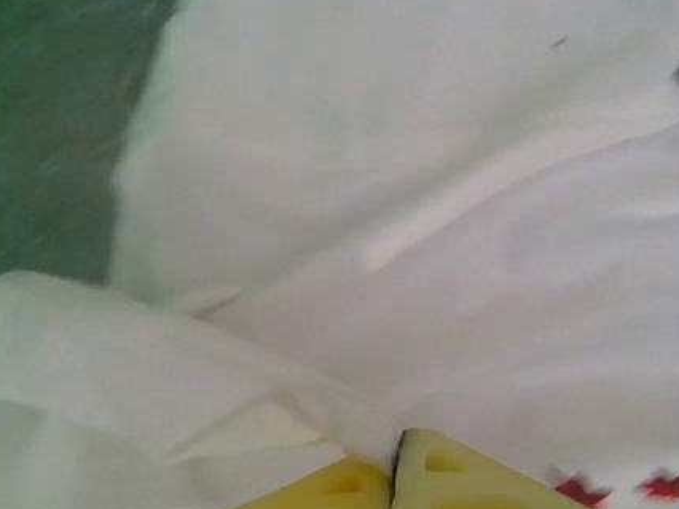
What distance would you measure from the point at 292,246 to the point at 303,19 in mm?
75

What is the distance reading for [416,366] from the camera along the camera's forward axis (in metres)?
0.202

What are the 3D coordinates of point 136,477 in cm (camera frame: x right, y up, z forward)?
(-5.9, -6.6, 19.0)

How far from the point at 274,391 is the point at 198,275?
50 millimetres

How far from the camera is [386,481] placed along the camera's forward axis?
3.13 inches

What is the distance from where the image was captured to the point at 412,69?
204 mm

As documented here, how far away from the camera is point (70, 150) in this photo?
0.211 metres

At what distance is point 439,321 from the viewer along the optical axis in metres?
0.201

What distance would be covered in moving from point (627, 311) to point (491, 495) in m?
0.146

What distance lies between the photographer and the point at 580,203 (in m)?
0.199

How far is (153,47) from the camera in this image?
21.1 centimetres

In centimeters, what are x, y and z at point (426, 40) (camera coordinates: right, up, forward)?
(2.9, 7.1, 20.4)

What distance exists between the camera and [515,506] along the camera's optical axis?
7.1cm

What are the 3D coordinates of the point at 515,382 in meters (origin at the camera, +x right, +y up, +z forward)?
(0.057, -0.041, 0.199)

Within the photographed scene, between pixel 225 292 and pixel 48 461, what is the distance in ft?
0.234

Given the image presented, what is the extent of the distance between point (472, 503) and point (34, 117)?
197 mm

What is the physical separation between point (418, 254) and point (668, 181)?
0.086 metres

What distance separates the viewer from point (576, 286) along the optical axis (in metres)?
0.199
